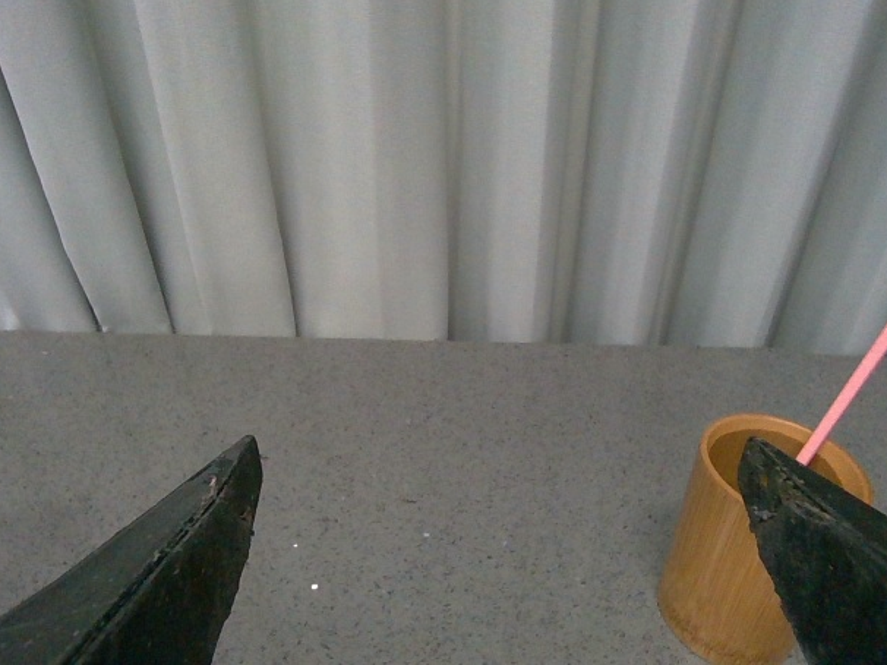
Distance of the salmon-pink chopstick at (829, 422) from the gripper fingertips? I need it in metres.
Around 0.281 metres to the salmon-pink chopstick at (829, 422).
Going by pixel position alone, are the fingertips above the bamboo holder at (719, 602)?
Yes.
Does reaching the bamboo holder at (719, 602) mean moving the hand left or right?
That's right.
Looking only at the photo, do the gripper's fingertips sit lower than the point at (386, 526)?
No.
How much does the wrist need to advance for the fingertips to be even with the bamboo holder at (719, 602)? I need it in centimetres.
About 12.4 centimetres along the axis.
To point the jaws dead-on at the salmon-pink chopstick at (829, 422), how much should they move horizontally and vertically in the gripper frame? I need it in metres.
Move 0.194 metres to the right and 0.127 metres down.
